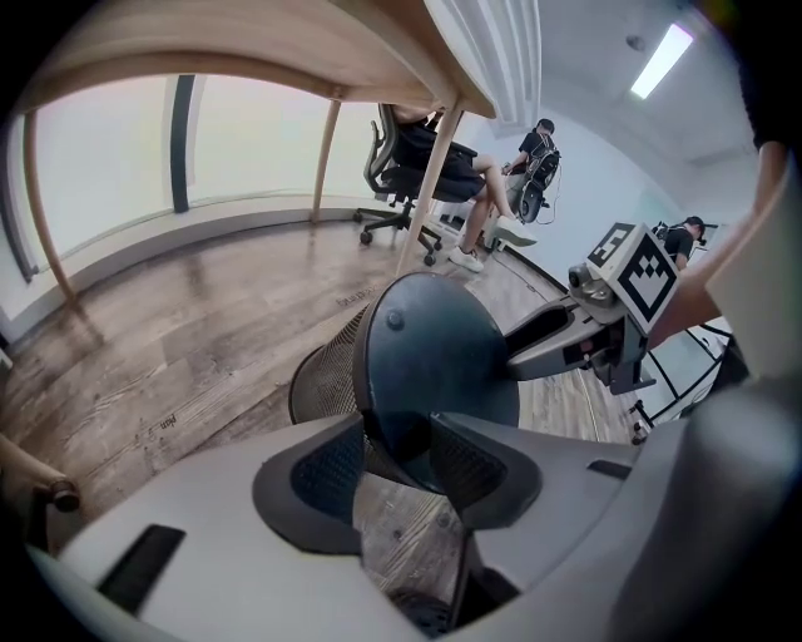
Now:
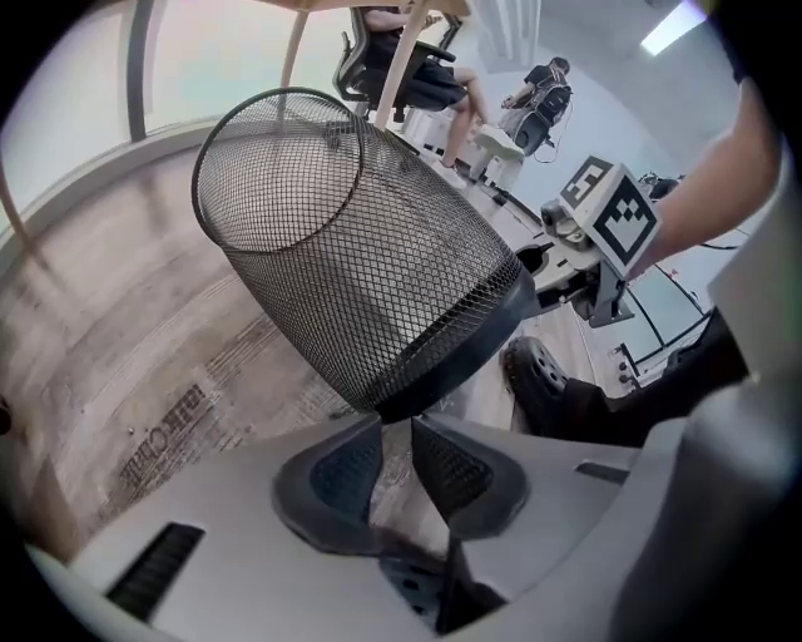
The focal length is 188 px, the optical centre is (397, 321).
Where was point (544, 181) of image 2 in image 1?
[554, 241]
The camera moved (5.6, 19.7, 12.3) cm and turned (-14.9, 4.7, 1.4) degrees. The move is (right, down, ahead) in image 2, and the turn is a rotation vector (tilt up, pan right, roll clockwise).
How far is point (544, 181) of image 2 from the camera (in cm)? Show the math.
Same point in image 1: (554, 241)
Lens distortion: too large to triangulate
Estimated depth ≈ 202.7 cm
